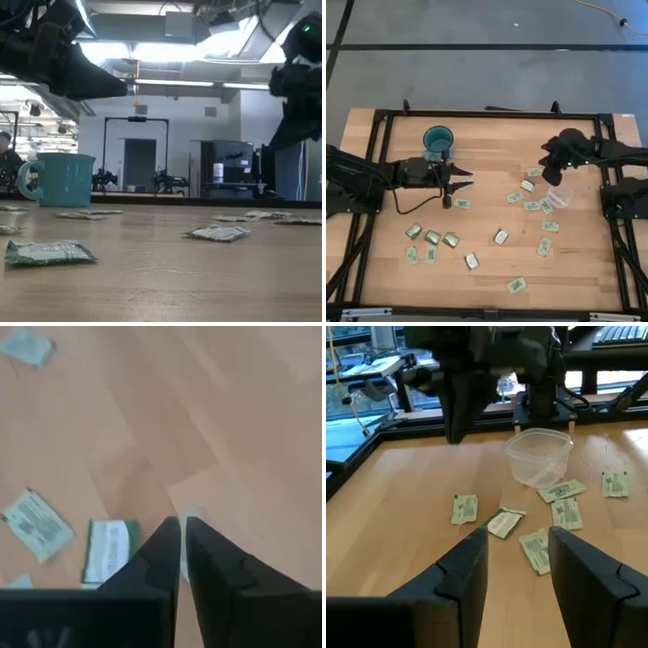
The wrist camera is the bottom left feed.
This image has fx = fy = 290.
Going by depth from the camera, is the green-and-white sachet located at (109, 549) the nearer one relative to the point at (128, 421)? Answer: yes
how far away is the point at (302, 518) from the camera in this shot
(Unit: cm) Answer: 19.9
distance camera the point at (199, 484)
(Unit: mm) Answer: 217
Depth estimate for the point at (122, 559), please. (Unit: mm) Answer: 205
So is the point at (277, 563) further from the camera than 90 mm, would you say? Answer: yes
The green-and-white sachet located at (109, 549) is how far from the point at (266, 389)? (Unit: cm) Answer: 17.6
